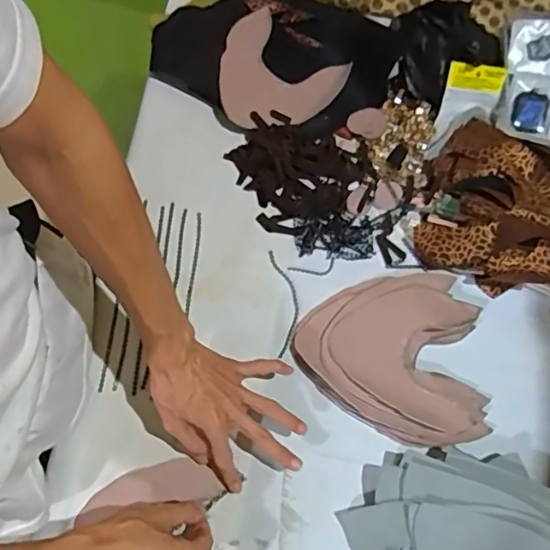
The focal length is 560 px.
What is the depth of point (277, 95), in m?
0.728
